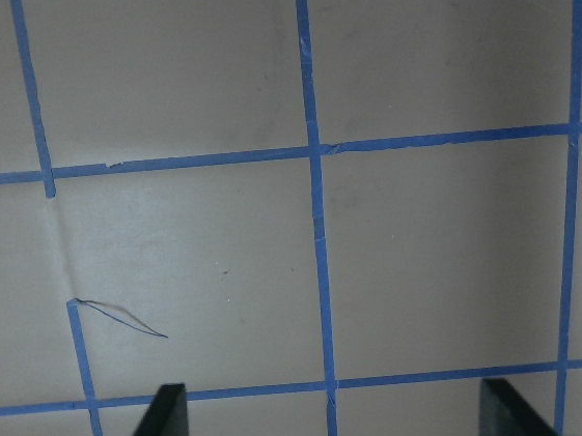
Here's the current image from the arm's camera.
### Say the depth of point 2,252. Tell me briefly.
The depth is 46.3 cm.

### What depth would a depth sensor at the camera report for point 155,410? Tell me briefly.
Approximately 12.8 cm.

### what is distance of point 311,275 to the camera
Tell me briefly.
Point 311,275 sits about 47.1 cm away.

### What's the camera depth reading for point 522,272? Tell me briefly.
About 47.1 cm from the camera.

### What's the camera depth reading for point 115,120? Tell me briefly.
Close to 43.6 cm.

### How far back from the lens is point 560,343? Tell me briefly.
It's roughly 48.8 cm from the lens.

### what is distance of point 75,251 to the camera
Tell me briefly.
Point 75,251 sits about 46.3 cm away.

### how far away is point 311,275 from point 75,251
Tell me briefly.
roughly 22.8 cm

